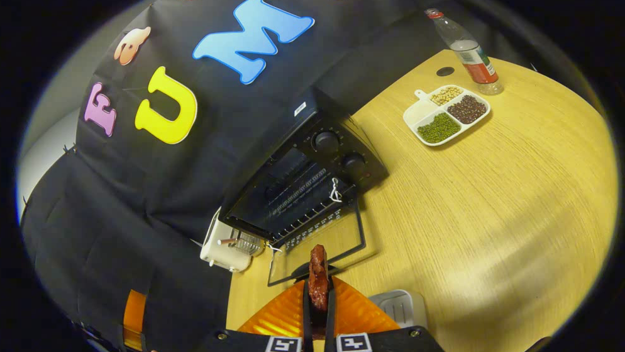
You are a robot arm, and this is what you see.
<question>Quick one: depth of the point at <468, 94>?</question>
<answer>Along the camera's viewing axis, the point at <468, 94> is 25.9 cm out.</answer>
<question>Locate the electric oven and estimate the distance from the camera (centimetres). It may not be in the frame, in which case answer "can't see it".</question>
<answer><314, 174>, 48.5 cm</answer>
